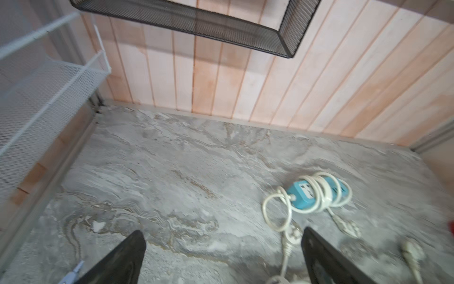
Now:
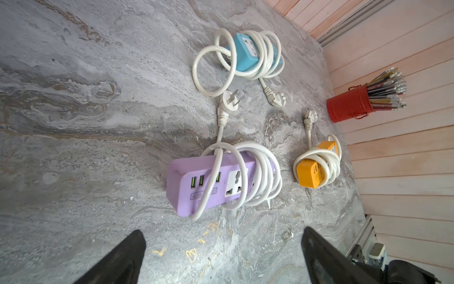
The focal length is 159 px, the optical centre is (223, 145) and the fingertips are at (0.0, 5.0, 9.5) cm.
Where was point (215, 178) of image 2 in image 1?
out of view
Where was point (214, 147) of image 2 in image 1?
[276, 279]
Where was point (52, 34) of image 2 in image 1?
[195, 198]
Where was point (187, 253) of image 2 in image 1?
out of view
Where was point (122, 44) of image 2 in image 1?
[223, 196]
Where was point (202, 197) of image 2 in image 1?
out of view
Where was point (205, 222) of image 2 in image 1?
out of view
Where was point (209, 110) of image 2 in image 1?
[275, 239]
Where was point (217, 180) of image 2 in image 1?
out of view
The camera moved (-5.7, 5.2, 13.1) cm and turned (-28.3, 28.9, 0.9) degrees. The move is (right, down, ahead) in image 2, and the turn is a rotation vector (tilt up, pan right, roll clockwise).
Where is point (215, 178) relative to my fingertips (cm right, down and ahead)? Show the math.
Match in image 1: out of view, so can't triangulate
Estimated depth ≈ 16.2 cm
Right of the camera ≈ -0.7 cm
Down from the camera ≈ 3.2 cm
From the fingertips = (right, down, depth) - fingertips = (-0.7, 3.2, 16.2) - (0.0, 5.0, 9.5) = (-0.7, -1.8, 6.7) cm
Between the fingers? no
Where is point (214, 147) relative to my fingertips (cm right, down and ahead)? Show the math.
Match in image 1: (276, 279)
Lens distortion: small, but non-square pixels can throw off triangulation
Estimated depth ≈ 21.1 cm
Right of the camera = (x - centre x) * depth / focal length = (214 - 223) * 21.1 / 159 = -1.2 cm
Down from the camera = (y - centre y) * depth / focal length = (147 - 145) * 21.1 / 159 = 0.3 cm
From the fingertips = (right, down, depth) - fingertips = (-1.2, 0.3, 21.1) - (0.0, 5.0, 9.5) = (-1.2, -4.7, 11.6) cm
Between the fingers? no
